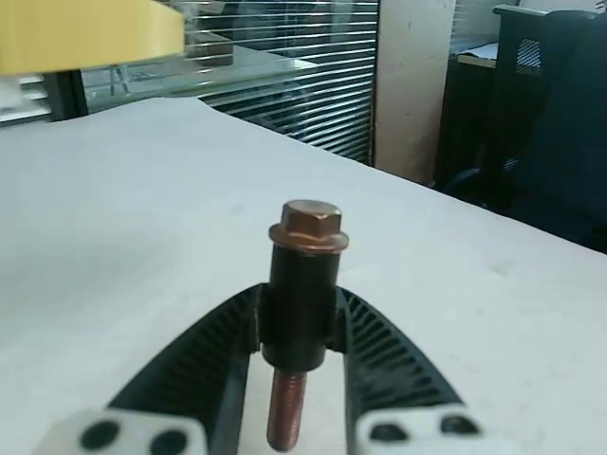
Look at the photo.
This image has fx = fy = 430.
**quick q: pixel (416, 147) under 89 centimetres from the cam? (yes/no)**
no

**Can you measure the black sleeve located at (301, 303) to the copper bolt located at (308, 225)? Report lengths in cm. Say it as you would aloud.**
two centimetres

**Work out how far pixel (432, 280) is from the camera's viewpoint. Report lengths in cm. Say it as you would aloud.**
thirty-eight centimetres

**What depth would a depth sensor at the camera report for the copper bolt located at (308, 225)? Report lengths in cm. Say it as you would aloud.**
twelve centimetres

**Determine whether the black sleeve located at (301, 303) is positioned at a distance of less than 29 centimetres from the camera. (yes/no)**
yes

